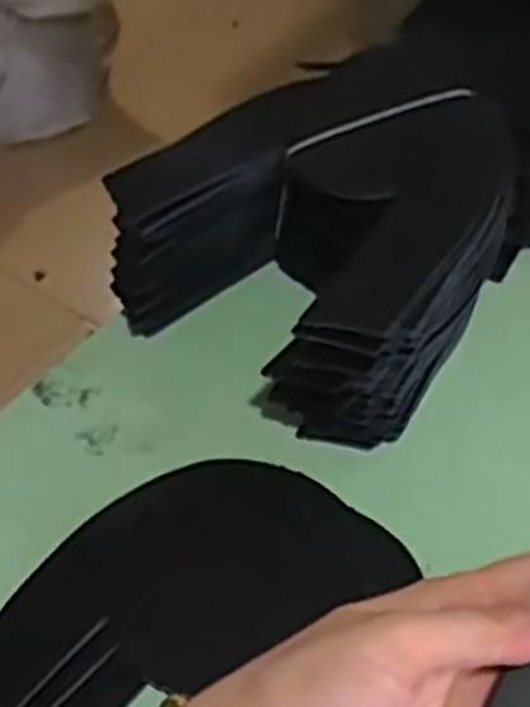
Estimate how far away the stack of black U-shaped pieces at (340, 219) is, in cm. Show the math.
Edges: (104, 178), (515, 178)
True span ~ 27.0 cm
Span in the image = 515 - 104 = 411 px
Focal length ~ 980 px
Distance = focal length * true span / span in the image = 980 * 27.0 / 411 = 64.4 cm
